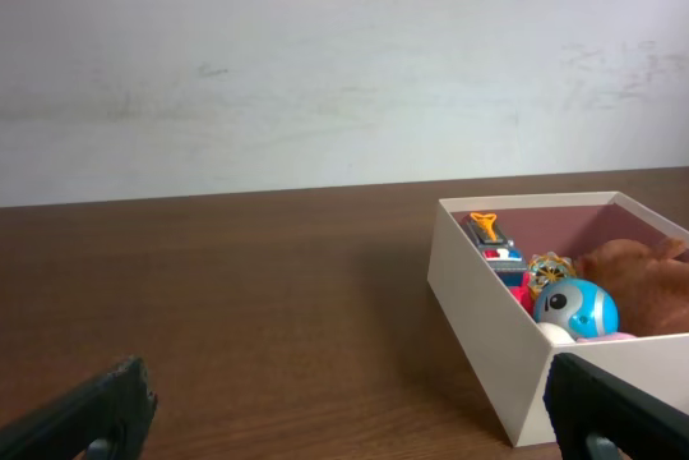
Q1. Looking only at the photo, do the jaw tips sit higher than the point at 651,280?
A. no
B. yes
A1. A

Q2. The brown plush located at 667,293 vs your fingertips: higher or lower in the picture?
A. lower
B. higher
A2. B

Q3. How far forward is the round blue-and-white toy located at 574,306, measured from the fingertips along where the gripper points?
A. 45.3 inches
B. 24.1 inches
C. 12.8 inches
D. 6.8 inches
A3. D

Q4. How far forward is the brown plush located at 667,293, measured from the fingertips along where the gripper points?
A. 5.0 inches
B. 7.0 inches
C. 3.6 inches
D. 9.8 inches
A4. B

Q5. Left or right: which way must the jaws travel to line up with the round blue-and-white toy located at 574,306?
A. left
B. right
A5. B

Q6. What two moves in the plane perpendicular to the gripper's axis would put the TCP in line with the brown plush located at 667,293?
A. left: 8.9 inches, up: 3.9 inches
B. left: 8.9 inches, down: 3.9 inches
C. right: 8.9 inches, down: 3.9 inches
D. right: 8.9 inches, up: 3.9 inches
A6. C

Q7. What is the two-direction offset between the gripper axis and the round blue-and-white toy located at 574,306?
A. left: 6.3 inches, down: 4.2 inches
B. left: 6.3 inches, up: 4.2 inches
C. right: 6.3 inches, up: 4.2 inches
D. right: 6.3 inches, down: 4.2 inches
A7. D

